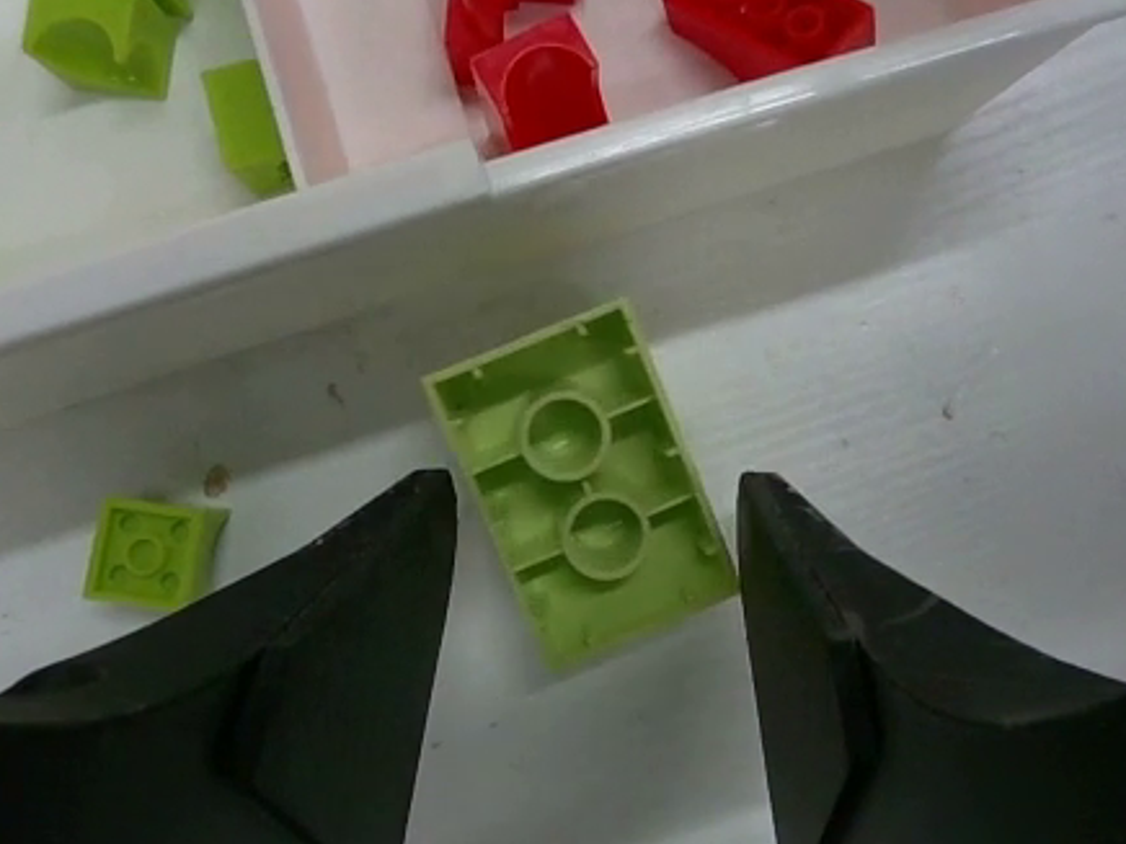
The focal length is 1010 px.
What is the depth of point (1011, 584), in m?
0.17
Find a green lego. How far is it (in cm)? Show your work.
Location: (559, 427)
Edge pixels: (524, 341), (642, 633)
Size in the image = sqrt((642 - 524)^2 + (633 - 341)^2) = 315 px
Actual size: about 4.6 cm
Depth = focal length * actual size / size in the image = 1010 * 4.6 / 315 = 14.7 cm
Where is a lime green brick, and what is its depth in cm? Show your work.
Location: (153, 551)
Edge pixels: (94, 544), (209, 563)
Size in the image = sqrt((209 - 94)^2 + (563 - 544)^2) = 117 px
Actual size: about 1.7 cm
Depth = focal length * actual size / size in the image = 1010 * 1.7 / 117 = 14.7 cm
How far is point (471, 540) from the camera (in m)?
0.17
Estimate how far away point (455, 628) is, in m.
0.17
